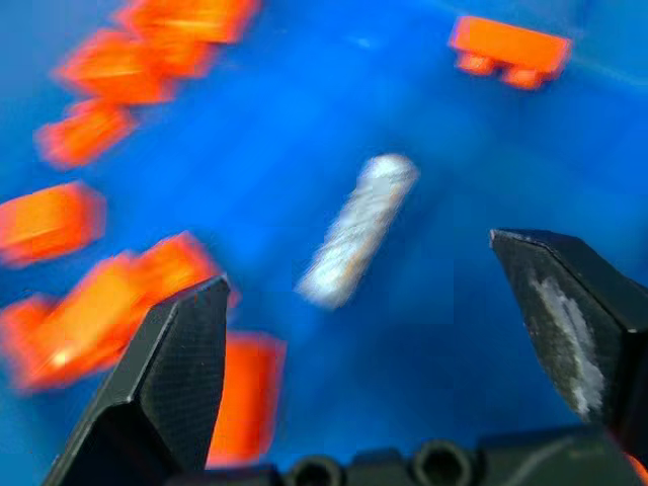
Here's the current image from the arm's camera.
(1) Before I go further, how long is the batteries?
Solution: 69 millimetres
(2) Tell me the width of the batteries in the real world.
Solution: 20 millimetres
